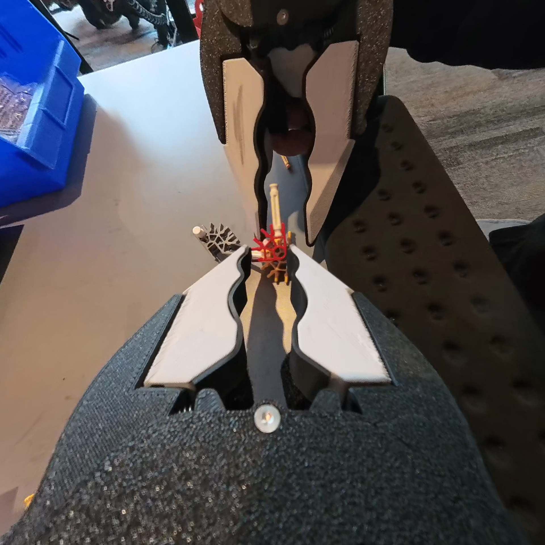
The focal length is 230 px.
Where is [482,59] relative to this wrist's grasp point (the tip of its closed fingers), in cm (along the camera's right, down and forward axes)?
(18.1, -16.7, 4.5)

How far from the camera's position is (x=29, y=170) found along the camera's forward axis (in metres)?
0.224

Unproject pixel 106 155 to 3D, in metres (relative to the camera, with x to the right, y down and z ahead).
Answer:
(-0.194, -0.137, 0.267)

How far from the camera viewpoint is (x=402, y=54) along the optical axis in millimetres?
1332

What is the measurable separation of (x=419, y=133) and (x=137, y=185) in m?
0.266

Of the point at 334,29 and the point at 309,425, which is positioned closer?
the point at 309,425

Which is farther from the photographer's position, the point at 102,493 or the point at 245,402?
the point at 245,402

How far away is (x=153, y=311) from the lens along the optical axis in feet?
0.603

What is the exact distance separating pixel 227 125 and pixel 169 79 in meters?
0.261

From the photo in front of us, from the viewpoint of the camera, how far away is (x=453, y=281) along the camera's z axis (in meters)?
0.137

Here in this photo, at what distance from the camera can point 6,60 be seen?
0.942 feet

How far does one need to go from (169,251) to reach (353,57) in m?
0.181

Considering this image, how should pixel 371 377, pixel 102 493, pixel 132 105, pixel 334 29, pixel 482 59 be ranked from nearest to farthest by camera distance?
pixel 102 493, pixel 371 377, pixel 334 29, pixel 482 59, pixel 132 105

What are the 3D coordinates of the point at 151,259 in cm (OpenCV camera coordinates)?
(-10.8, -1.1, 20.3)

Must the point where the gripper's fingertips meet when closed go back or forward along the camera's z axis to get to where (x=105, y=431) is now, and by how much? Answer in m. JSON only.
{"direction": "back", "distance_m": 0.099}

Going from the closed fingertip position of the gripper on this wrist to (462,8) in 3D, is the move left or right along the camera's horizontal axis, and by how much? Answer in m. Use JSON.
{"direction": "right", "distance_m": 0.141}

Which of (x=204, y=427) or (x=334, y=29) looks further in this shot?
(x=334, y=29)

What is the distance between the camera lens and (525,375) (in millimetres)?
115

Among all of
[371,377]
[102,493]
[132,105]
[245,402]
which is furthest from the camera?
[132,105]

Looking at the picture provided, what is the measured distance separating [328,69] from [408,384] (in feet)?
0.462

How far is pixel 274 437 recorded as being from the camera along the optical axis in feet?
0.159

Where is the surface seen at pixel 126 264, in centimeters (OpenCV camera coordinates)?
(-13.1, -0.8, 20.5)

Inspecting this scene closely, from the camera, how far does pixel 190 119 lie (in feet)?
0.872

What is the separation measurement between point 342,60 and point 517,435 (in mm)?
196

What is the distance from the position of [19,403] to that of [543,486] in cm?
31.9

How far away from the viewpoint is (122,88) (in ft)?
1.028

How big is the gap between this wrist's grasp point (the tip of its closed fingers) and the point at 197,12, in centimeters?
179.5
